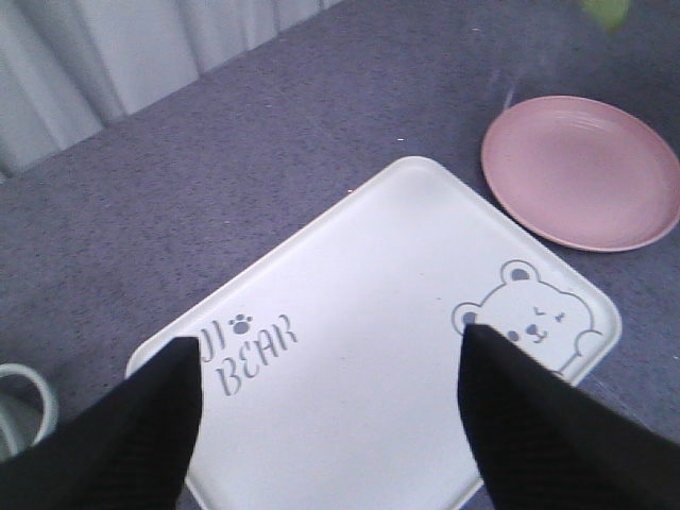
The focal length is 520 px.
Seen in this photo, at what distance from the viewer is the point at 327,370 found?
44.9cm

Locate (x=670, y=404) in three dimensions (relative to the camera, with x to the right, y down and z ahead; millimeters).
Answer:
(278, 137, 428)

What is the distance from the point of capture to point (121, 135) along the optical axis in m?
0.599

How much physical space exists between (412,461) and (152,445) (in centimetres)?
36.3

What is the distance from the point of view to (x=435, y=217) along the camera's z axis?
0.525 metres

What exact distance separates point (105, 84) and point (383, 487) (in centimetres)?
48.8

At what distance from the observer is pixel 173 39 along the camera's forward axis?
0.584 m

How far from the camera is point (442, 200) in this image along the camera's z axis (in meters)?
0.535

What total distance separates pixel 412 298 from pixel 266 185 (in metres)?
0.195

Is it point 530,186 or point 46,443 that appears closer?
point 46,443

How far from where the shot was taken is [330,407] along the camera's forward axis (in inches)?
17.05

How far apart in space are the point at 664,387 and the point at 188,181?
0.477 m

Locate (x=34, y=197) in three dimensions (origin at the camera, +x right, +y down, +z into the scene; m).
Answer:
(-0.304, -0.039, 0.558)

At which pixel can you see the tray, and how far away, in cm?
(361, 319), 47.1 cm

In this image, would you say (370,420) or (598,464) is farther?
(370,420)

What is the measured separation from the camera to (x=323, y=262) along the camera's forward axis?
50.2 cm

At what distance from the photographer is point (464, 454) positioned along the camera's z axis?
41.1 centimetres

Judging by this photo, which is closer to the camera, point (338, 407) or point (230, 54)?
point (338, 407)
